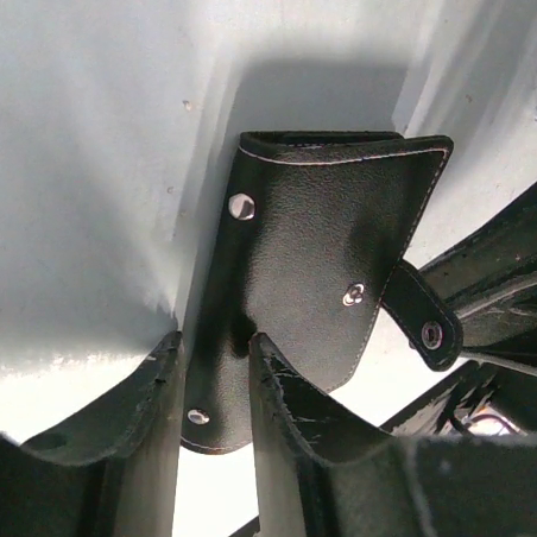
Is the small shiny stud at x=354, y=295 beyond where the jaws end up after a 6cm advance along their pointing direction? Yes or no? No
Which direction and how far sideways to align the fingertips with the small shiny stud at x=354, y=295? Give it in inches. 1.9 to the right
